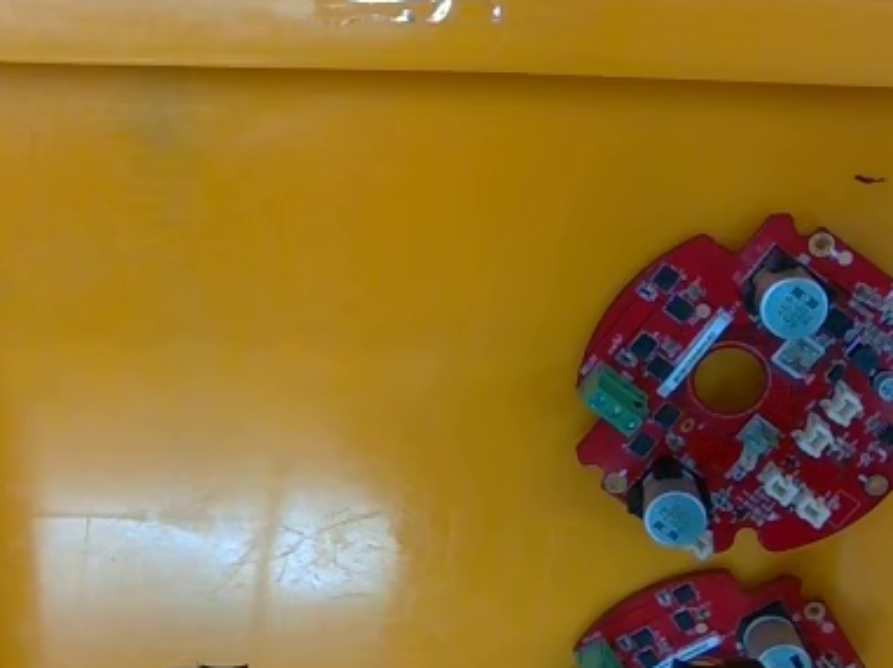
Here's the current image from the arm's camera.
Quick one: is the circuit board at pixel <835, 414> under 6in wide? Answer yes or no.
Yes
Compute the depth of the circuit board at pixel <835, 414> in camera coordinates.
Around 9.4in
